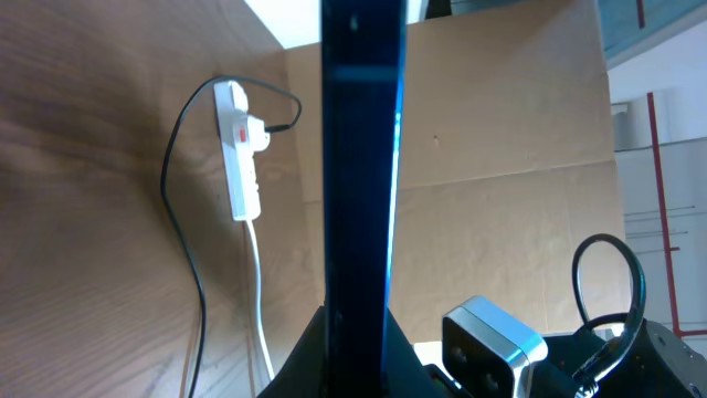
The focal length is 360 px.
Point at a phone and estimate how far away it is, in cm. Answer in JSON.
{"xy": [359, 166], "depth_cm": 5.2}
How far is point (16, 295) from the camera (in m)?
0.223
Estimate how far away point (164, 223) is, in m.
0.376
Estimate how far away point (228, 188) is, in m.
0.531
